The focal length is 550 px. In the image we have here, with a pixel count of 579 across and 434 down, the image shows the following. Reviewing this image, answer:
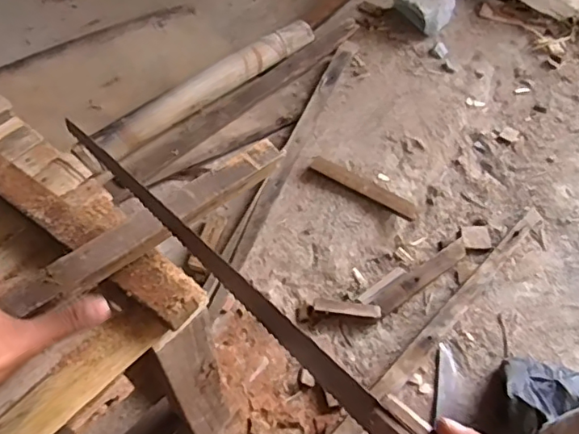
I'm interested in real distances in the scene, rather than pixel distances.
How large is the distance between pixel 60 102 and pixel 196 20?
14.97 inches

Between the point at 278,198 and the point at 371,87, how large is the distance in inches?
13.33

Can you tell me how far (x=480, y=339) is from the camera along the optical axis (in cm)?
89.5

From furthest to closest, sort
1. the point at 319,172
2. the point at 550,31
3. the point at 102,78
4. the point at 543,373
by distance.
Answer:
the point at 550,31, the point at 102,78, the point at 319,172, the point at 543,373

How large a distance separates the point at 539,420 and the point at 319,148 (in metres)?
0.59

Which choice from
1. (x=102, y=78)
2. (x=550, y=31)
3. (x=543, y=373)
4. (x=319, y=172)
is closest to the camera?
(x=543, y=373)

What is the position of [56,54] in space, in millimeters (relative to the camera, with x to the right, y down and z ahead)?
(-502, -350, 1167)

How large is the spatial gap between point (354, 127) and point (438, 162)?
0.579 ft

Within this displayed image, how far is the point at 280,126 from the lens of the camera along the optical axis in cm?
108.2

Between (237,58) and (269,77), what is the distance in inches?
2.90

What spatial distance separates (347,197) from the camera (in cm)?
100.3

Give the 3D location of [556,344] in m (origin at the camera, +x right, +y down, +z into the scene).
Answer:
(0.433, 0.206, 0.893)

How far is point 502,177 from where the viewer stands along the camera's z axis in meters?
1.07

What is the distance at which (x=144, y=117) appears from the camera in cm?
100.5

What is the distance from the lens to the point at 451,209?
1.03 metres

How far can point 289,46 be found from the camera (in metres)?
1.14

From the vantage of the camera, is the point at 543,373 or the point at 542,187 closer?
the point at 543,373

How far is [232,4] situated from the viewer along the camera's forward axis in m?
1.29

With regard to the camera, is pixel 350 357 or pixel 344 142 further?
pixel 344 142

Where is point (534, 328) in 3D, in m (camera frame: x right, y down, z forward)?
(0.403, 0.184, 0.904)

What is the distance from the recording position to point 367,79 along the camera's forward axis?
1.16 meters

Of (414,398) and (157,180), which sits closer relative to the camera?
(414,398)

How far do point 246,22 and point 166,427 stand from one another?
91.7 centimetres
